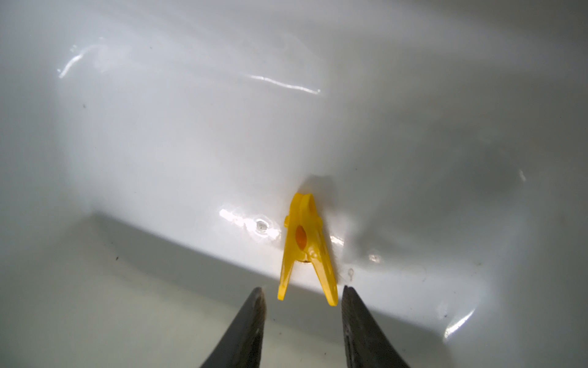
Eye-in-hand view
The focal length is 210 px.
(1) Camera distance of the yellow clothespin at pixel [306, 248]? I need it in metres. Digits only.
Solution: 0.10
(2) Which is at a greater distance from the camera, pixel [268, 146] or pixel [224, 261]?
Solution: pixel [224, 261]
(3) depth of pixel [173, 204]
I need it in metres. Digits only.
Solution: 0.11
(4) At what distance from the camera does pixel [134, 262] appear? I need it in metres. Digits only.
Solution: 0.14
(5) Estimate how far from the lens pixel [83, 86] is. I need it in metres. Digits only.
Solution: 0.10
(6) Let me know the depth of pixel [446, 32]. I need it in metres. Digits only.
Solution: 0.07
(7) Length of the straight line joining pixel [134, 262] and the yellow clothespin at pixel [306, 248]? I need it in metres. Digits only.
Solution: 0.12
